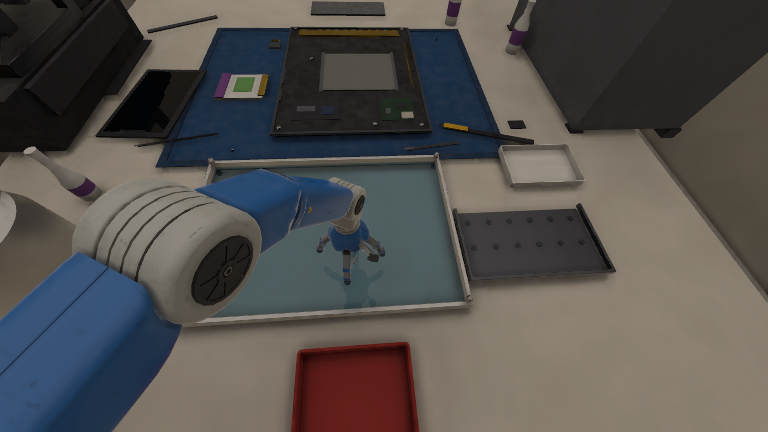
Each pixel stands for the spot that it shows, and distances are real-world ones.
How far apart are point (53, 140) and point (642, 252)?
206.6cm

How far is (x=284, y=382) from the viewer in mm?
708

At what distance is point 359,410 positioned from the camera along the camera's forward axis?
68.1cm

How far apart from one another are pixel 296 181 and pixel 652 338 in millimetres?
1043

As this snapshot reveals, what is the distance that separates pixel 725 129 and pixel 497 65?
1679 mm

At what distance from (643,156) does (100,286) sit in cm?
162.2

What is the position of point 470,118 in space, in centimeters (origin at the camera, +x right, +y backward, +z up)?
(37.7, -124.3, 42.5)

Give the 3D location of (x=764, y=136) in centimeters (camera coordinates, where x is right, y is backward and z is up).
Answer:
(223.0, -167.1, 46.6)

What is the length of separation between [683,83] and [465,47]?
0.939m

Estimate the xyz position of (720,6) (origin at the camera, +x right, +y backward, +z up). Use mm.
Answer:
(994, -842, 619)

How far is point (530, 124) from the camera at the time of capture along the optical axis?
125.0 centimetres

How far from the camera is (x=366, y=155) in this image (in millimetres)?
1098

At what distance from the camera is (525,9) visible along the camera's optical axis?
4.547 feet

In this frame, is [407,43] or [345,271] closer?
[345,271]

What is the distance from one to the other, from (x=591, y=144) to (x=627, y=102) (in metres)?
0.185

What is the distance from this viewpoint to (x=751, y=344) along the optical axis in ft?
2.627

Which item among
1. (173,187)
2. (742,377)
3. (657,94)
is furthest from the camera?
(657,94)

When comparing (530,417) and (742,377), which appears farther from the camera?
(742,377)

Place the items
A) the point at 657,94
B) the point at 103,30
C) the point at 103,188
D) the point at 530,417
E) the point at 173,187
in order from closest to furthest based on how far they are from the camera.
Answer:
1. the point at 173,187
2. the point at 530,417
3. the point at 103,188
4. the point at 657,94
5. the point at 103,30

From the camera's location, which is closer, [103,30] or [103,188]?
[103,188]

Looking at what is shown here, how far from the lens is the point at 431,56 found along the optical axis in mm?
1486

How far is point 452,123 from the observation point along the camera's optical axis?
1.221 m

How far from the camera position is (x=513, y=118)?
1267 mm
